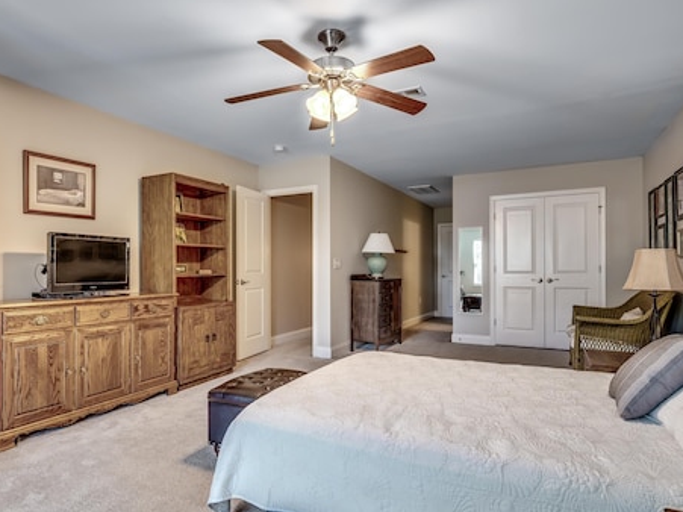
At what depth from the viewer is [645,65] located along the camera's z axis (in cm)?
312

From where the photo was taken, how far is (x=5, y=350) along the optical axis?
8.40ft

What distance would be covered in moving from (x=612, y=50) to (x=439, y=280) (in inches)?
272

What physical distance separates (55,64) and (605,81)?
3804 millimetres

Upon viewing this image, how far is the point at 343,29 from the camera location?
2491 millimetres

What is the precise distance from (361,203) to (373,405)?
182 inches

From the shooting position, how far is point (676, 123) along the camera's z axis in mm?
4167

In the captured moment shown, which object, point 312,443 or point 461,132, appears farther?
point 461,132

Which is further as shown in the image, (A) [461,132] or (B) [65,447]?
(A) [461,132]

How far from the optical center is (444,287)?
9.49 metres

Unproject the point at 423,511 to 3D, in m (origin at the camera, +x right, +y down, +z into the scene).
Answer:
(0.25, 0.81, 1.40)

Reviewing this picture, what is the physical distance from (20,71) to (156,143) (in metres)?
1.42

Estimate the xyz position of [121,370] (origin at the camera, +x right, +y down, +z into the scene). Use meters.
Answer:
(-1.71, 0.89, 3.28)

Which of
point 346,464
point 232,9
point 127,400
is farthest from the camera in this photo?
point 127,400

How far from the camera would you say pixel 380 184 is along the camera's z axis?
274 inches

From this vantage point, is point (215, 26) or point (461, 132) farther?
point (461, 132)

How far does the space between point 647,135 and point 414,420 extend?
4.57 metres

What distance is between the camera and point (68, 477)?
86.5 inches

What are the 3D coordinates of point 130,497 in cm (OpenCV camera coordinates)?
(-102, 117, 204)

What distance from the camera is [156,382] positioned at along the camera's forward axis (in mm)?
3566

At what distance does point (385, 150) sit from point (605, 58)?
2459 millimetres

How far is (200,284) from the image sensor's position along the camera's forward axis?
4.82 meters

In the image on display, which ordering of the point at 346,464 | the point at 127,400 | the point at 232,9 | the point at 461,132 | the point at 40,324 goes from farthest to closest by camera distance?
the point at 461,132 > the point at 127,400 > the point at 40,324 > the point at 232,9 > the point at 346,464
